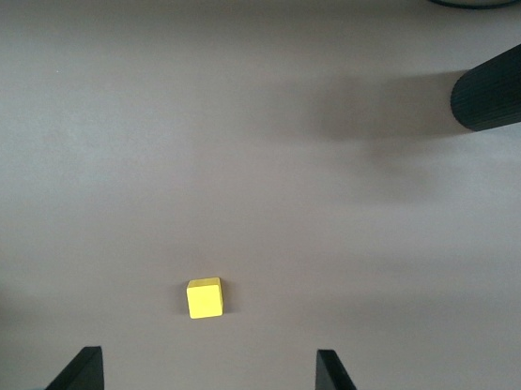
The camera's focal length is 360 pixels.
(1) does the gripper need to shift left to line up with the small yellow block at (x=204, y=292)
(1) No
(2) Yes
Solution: (2) Yes
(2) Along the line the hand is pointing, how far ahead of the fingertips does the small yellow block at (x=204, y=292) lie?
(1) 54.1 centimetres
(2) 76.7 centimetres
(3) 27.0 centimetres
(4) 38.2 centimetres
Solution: (4) 38.2 centimetres
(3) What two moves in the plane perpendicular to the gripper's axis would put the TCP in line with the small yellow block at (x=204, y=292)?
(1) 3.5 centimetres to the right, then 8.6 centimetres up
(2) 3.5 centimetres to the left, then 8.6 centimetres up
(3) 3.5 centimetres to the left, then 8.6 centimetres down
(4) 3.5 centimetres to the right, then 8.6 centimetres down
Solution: (3) 3.5 centimetres to the left, then 8.6 centimetres down
